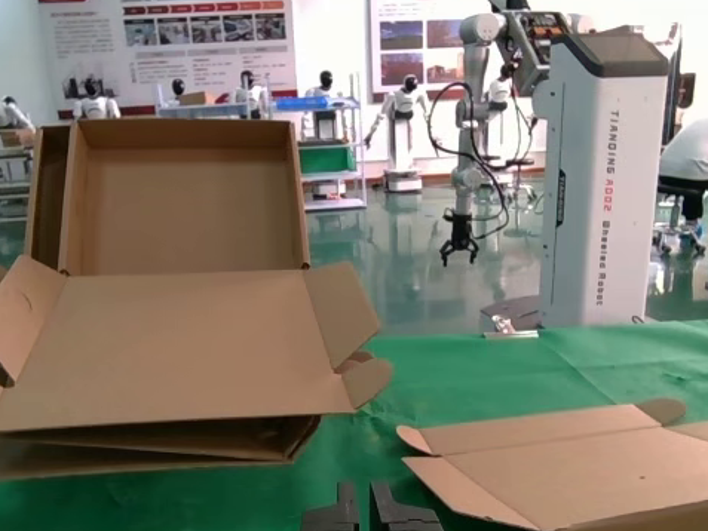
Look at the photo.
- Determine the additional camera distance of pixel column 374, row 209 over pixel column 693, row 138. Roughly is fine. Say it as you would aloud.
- six feet
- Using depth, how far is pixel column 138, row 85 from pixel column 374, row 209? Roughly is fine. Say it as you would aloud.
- nine feet
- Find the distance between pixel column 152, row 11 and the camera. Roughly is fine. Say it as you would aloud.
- eighteen feet
